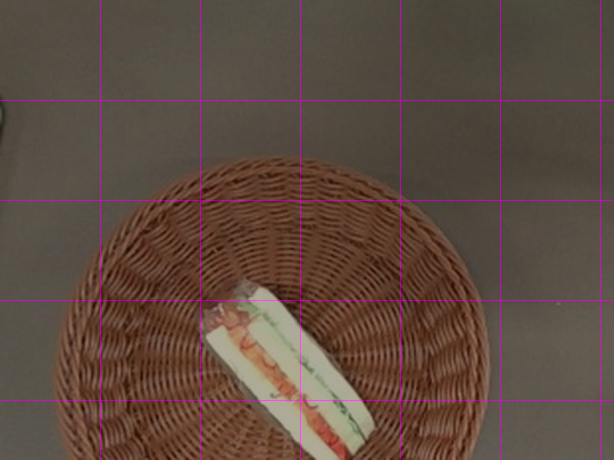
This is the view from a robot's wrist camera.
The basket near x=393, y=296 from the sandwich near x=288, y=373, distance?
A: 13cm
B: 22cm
A

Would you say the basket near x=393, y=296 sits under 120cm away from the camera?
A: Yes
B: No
A

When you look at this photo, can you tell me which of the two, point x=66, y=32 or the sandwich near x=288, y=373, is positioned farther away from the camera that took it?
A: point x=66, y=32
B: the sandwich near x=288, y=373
A

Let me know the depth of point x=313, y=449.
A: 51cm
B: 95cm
A

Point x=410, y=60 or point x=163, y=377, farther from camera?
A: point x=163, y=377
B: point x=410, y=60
B

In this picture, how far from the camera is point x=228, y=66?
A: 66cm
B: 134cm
A

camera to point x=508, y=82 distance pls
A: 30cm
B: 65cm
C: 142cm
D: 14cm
B

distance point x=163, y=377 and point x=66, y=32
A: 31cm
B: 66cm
A

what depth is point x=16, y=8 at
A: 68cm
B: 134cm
A

